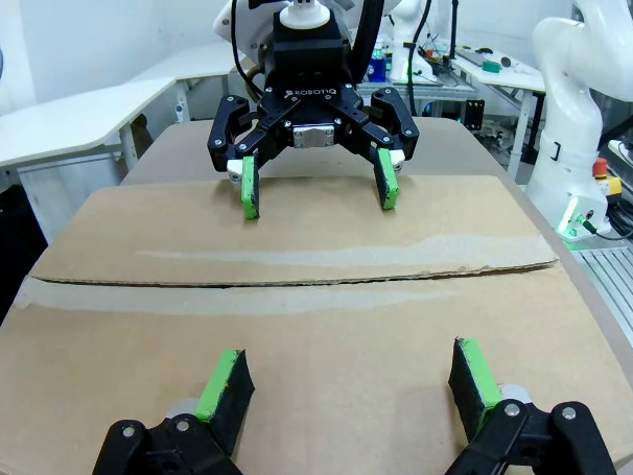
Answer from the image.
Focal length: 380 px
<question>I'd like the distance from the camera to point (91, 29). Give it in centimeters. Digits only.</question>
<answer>164.3</answer>
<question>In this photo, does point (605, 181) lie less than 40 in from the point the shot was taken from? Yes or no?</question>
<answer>yes</answer>
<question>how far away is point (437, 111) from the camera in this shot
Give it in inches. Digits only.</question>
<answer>69.3</answer>
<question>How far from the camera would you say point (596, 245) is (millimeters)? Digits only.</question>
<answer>575</answer>
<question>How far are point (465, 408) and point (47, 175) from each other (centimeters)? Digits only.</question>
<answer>198.0</answer>
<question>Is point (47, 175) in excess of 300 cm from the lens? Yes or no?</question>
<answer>no</answer>
